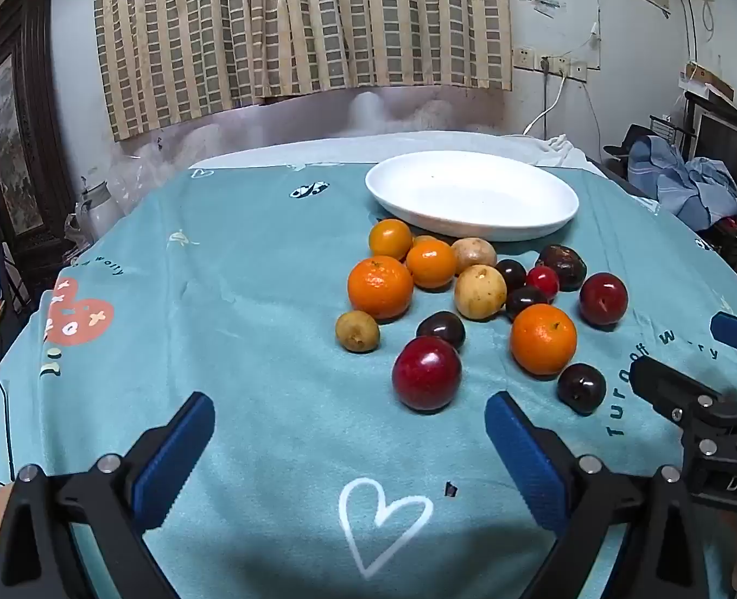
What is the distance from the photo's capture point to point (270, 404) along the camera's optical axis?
0.182 m

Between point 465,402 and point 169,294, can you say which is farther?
point 169,294

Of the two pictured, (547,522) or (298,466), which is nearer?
(547,522)

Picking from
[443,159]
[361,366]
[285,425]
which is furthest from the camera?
[443,159]

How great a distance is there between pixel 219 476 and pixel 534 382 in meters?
0.188

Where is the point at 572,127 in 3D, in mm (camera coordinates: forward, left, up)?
(1014, -824, 676)

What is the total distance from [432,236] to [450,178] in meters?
0.168

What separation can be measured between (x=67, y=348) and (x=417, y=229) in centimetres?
35.8

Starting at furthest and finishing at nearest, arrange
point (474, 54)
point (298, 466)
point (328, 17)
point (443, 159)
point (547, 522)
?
point (474, 54)
point (328, 17)
point (443, 159)
point (298, 466)
point (547, 522)

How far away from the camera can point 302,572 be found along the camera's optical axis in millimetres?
107

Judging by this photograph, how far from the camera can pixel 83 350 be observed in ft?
0.673

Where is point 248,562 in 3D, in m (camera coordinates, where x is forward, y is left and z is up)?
(0.109, 0.052, -0.120)

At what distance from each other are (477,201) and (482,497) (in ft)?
1.092

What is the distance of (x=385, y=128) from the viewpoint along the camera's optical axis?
1068mm

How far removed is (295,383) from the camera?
0.640ft

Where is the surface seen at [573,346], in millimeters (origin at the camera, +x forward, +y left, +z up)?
(174, -125, -28)

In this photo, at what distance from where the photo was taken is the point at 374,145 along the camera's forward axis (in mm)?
607

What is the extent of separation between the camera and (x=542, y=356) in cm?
17.4

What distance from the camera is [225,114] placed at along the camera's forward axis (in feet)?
3.241

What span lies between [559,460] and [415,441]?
10.4cm

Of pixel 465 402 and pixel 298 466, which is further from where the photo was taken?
pixel 465 402

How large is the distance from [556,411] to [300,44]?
3.349 ft

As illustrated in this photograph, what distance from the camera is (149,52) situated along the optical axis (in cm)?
71.6
